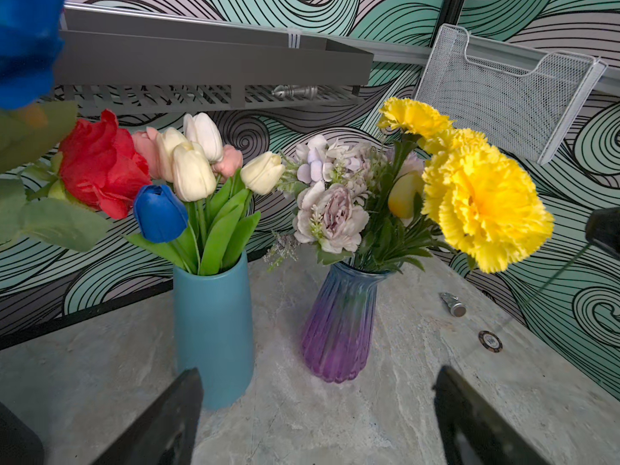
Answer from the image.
I'm trying to figure out which is closer to the gripper's fingertips, the purple vase at (336, 344) or the yellow bloom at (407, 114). Which is it?
1) the purple vase
2) the yellow bloom

2)

Does the distance from the fingertips to the blue vase at (212, 299), in a straight line, come to more than 38 centimeters?
1) Yes
2) No

2)

